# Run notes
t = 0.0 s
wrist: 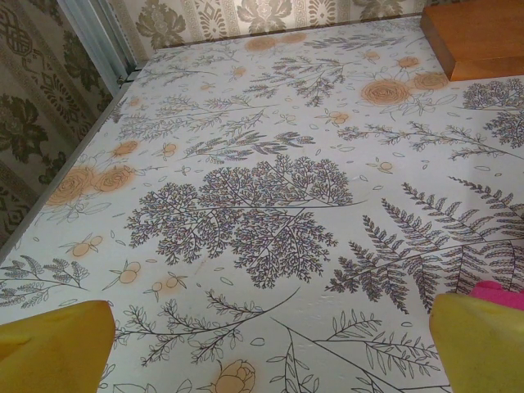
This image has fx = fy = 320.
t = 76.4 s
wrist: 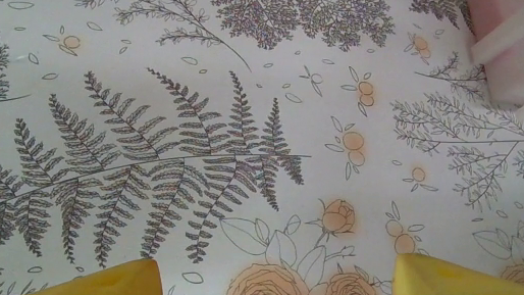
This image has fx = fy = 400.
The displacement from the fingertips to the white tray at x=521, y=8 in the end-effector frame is 6.0 inches right, 1.4 inches up and 7.1 inches forward.
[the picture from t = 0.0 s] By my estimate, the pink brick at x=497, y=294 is 4.8 inches from the camera.
